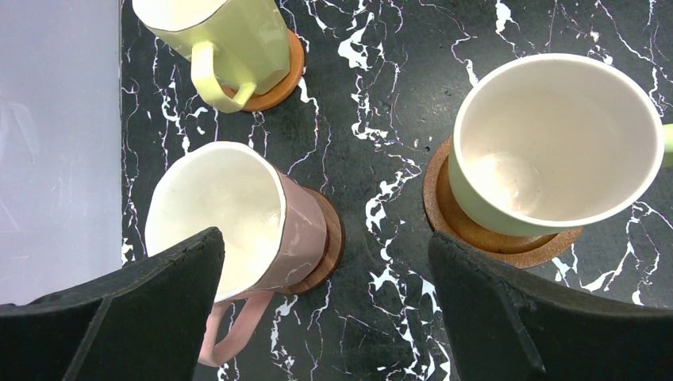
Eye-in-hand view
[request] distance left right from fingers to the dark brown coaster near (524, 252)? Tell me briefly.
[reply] 5.3 inches to the right, more or less.
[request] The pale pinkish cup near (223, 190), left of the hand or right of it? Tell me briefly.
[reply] The answer is left.
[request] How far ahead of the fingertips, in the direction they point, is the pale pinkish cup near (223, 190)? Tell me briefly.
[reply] About 2.1 inches, forward only.
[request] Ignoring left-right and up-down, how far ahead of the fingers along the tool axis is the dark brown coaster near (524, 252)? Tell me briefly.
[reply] I'd say 1.4 inches.
